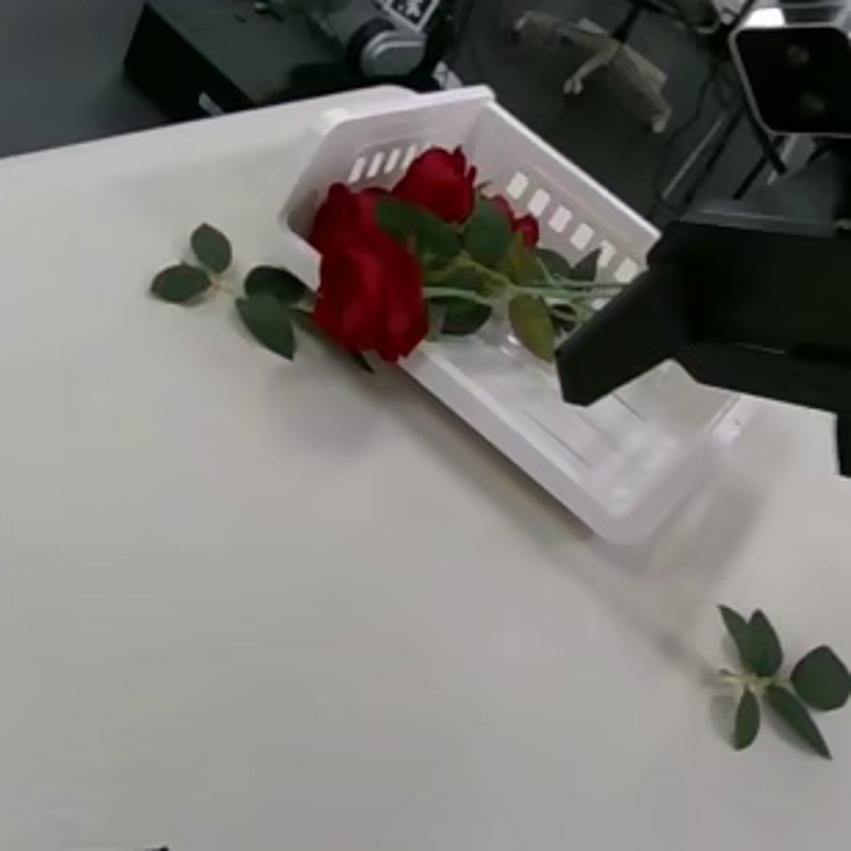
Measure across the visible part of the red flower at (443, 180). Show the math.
Physical size ~ 5.1 cm
Opposite edges: (412, 166), (474, 195)
Apparent size = sqrt((474 - 412)**2 + (195 - 166)**2) = 68 px
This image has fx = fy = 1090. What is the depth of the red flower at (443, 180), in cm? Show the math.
Distance from the camera = focal length * physical size / apparent size = 1090 * 5.1 / 68 = 81.8 cm
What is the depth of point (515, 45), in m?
3.946
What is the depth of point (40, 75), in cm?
224.5
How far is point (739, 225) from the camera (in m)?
0.358
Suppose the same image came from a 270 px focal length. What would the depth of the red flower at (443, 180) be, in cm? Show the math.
Distance from the camera = focal length * physical size / apparent size = 270 * 5.1 / 68 = 20.2 cm
